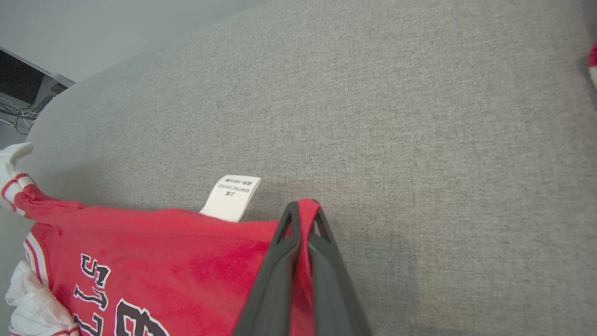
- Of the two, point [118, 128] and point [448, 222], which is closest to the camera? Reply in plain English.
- Closer: point [448, 222]
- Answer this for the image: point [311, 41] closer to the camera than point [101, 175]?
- Yes.
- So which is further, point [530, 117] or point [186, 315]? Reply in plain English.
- My answer is point [186, 315].
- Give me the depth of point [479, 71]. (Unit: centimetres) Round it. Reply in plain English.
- Somewhere near 15 cm.
